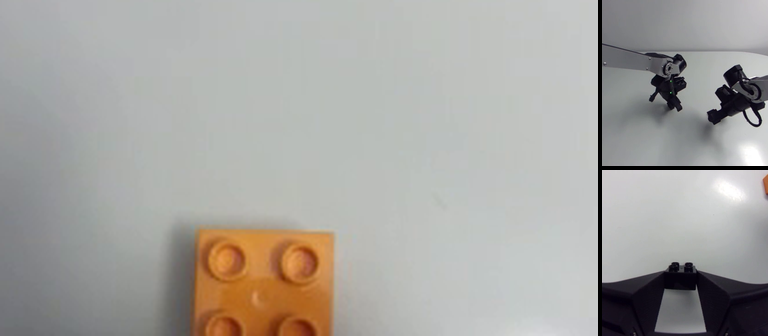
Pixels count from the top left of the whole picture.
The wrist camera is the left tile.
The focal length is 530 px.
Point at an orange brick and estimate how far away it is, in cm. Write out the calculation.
Position in the image: (262, 300)
Edges: (193, 297), (333, 301)
Size in the image = sqrt((333 - 193)^2 + (301 - 297)^2) = 140 px
Actual size: about 3.1 cm
Distance = focal length * actual size / size in the image = 530 * 3.1 / 140 = 11.7 cm
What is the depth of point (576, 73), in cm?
14.0
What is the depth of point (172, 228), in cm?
14.2
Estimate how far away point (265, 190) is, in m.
0.14
